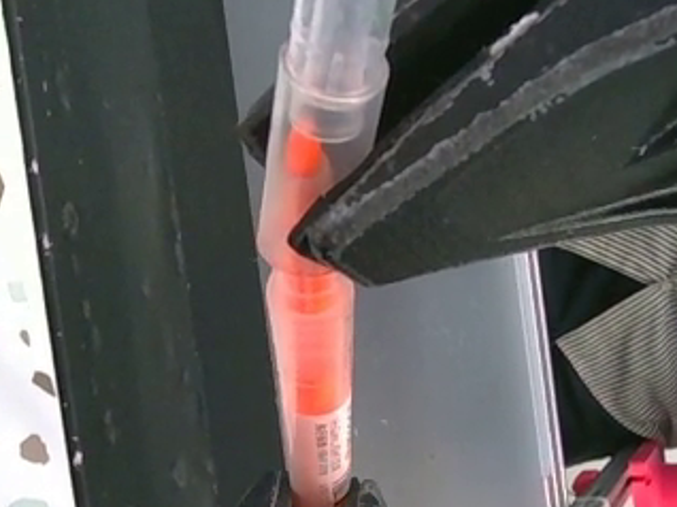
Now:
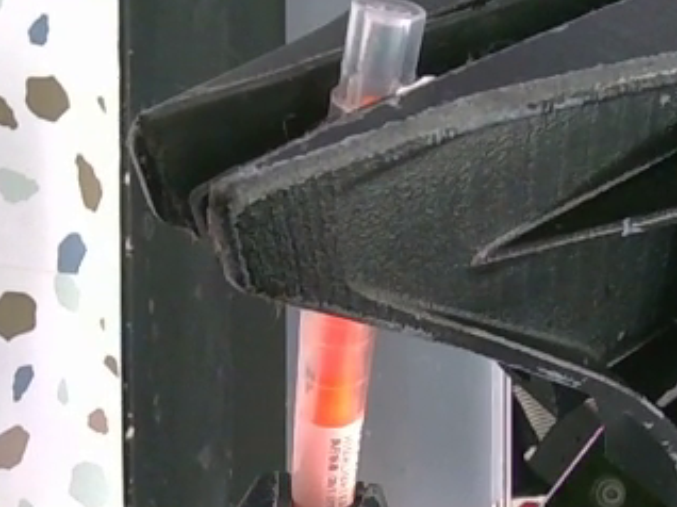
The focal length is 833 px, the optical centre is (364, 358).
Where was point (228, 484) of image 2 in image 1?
[214, 500]
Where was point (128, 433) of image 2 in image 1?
[76, 459]
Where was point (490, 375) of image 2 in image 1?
[522, 342]
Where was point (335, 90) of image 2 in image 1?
moved
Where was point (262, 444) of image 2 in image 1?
[252, 449]
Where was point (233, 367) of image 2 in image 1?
[202, 368]
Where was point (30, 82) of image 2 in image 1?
out of view
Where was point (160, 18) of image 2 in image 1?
out of view
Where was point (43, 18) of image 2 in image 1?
out of view
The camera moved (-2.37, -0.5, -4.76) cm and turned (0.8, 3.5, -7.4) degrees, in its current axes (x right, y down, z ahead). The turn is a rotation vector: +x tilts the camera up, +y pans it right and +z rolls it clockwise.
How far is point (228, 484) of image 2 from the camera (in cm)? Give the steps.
Match in image 1: (214, 500)
Lens distortion: small
Without the rotation = (214, 500) rotated by (-0.8, -3.5, 7.4) degrees = (142, 490)
Disparity in x = 142 - 228 = -86 px
Pixels from centre = 142 - 364 = -222 px
Depth = (focal length · move right - pixels from centre · move ahead) / disparity = (833 · (-2.37) - (-222) · (-4.76)) / (-86) = (-1974.21 - 1056.72) / (-86) = -3030.93 / (-86) = 35.2 cm
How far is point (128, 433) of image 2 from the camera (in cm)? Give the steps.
Match in image 1: (76, 459)
Lens distortion: small
Without the rotation = (76, 459) rotated by (-0.8, -3.5, 7.4) degrees = (6, 431)
Disparity in x = 6 - 128 = -122 px
Pixels from centre = 6 - 364 = -358 px
Depth = (focal length · move right - pixels from centre · move ahead) / disparity = (833 · (-2.37) - (-358) · (-4.76)) / (-122) = (-1974.21 - 1704.08) / (-122) = -3678.29 / (-122) = 30.1 cm
